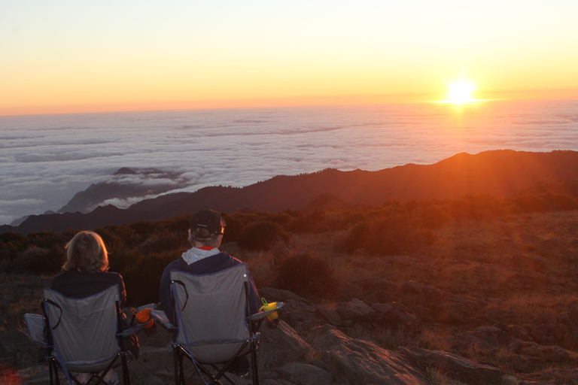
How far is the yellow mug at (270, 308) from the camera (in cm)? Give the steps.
Endpoints: (265, 298), (268, 321)
Actual size ≈ 14.0 cm
Size in the image = √((268 − 265)² + (321 − 298)²) = 23 px
Focal length ≈ 430 px
Distance = focal length × actual size / size in the image = 430 × 14.0 / 23 = 261.7 cm
